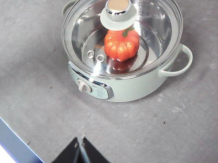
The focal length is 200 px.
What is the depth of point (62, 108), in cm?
52.1
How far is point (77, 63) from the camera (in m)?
0.403
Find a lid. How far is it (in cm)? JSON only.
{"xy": [85, 24], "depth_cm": 48.2}
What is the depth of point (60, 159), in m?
0.097
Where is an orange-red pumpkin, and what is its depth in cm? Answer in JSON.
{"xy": [122, 44], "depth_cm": 42.8}
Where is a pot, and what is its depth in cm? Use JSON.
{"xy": [130, 86], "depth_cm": 39.5}
